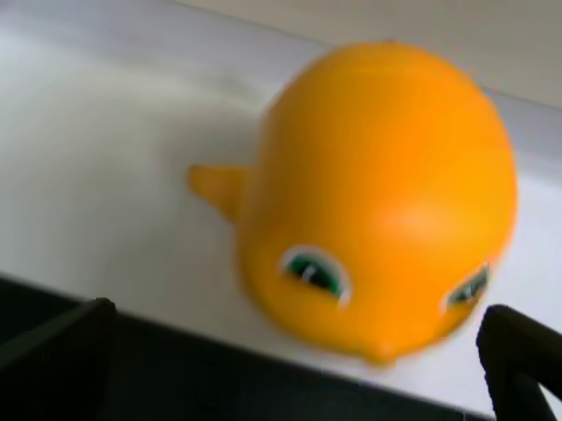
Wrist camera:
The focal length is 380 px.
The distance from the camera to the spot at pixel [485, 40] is 22.3 centimeters.
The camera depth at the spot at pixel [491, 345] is 9.3 centimeters.
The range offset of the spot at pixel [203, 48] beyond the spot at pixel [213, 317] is 6.9 centimeters.
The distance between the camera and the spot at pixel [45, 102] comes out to 21.7 centimeters.
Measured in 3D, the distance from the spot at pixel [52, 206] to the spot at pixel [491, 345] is 19.9 centimeters.
